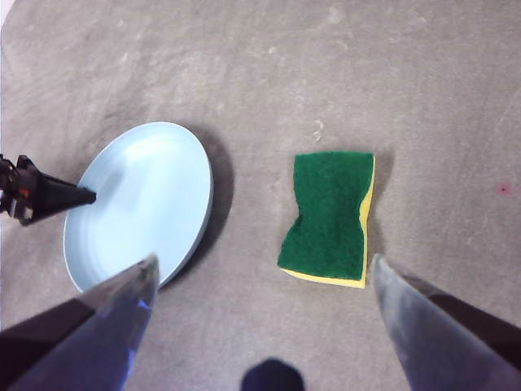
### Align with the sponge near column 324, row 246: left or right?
My answer: right.

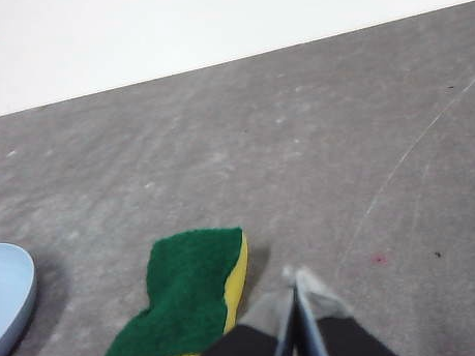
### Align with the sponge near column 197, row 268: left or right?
My answer: left.

